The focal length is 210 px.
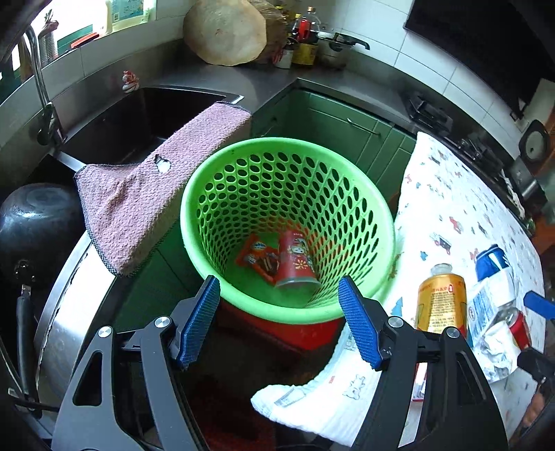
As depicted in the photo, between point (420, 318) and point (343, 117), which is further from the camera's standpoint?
point (343, 117)

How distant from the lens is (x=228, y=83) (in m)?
0.51

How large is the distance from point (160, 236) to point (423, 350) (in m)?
0.29

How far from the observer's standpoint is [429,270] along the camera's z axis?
24.3 centimetres

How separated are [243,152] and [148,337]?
0.29 m

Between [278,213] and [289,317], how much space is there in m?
0.28

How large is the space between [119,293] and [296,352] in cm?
36.3

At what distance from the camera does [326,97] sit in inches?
25.71

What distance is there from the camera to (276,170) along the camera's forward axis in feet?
1.17

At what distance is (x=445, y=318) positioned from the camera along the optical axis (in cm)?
14.4

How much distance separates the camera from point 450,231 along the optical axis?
0.970 ft

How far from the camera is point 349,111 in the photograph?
658 millimetres

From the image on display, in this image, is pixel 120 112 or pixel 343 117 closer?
pixel 120 112

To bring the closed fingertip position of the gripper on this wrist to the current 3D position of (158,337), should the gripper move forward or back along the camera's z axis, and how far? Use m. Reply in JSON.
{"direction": "back", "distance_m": 0.068}

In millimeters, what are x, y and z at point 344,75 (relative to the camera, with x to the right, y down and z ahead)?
(301, -684, 777)

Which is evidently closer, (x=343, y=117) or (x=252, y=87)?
(x=252, y=87)

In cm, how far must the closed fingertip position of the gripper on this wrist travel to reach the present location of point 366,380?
15.3

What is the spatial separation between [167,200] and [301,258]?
0.26 meters

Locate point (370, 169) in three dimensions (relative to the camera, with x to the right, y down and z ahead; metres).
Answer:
(0.380, -0.226, 0.812)

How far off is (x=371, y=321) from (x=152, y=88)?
726 millimetres

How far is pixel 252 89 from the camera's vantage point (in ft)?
1.63

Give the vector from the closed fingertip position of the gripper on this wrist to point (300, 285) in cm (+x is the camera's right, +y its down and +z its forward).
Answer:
(3.9, 7.6, 24.1)

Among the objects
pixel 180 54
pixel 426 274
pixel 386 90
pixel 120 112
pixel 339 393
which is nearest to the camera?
pixel 339 393

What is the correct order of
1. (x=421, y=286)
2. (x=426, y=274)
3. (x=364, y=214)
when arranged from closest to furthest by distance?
(x=421, y=286)
(x=426, y=274)
(x=364, y=214)

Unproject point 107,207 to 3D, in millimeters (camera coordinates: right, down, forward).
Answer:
(-236, -23, 222)

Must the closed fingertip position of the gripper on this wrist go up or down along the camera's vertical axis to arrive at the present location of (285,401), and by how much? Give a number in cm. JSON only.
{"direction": "down", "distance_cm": 15.1}

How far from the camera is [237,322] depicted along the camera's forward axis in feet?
1.38
